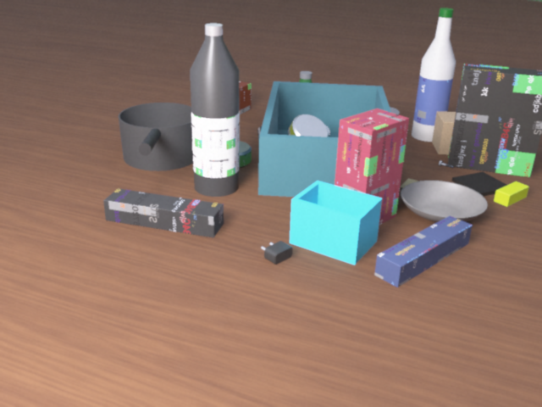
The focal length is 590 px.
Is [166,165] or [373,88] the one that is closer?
[166,165]

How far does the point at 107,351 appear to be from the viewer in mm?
734

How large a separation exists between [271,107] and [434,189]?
37.4cm

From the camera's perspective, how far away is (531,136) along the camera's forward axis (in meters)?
1.21

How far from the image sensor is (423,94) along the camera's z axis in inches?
54.53

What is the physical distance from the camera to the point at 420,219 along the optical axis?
1067mm

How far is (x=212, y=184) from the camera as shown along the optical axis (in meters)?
1.11

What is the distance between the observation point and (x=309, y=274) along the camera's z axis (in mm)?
899

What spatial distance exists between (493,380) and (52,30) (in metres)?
2.35

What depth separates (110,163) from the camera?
125.7 cm

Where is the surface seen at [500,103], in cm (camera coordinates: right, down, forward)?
(46.6, -20.2, 120.0)

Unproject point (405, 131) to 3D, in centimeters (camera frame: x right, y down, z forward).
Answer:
(22.6, -12.0, 99.3)

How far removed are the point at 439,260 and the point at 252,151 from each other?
0.55 metres

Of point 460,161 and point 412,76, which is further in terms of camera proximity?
point 412,76

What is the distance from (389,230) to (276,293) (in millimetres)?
278

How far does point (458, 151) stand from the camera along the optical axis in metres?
1.27

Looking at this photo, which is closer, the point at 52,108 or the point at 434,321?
the point at 434,321
